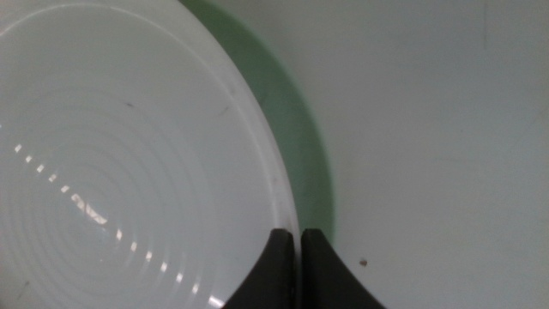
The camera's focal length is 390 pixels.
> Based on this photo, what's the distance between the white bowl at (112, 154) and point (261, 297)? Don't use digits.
Ten centimetres
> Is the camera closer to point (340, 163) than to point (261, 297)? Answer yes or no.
No
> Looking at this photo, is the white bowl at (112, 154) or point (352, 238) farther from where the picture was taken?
Point (352, 238)
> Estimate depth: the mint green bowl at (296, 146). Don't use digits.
Seventeen centimetres
